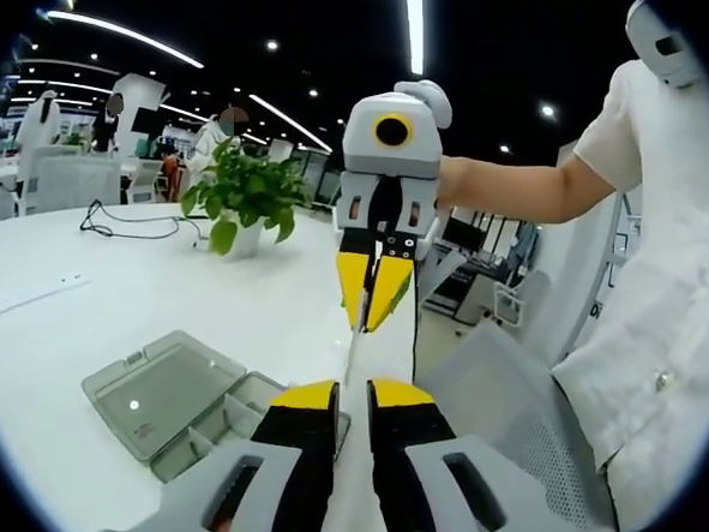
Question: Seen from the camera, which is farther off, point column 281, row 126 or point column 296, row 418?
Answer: Point column 281, row 126 is farther.

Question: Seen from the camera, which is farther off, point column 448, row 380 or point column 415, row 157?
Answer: Point column 448, row 380 is farther.

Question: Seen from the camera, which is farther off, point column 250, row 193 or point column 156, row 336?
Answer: Point column 250, row 193 is farther.

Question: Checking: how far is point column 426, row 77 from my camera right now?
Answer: Roughly 2619 millimetres from the viewpoint.

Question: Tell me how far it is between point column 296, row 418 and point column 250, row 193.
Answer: Just about 592 millimetres.

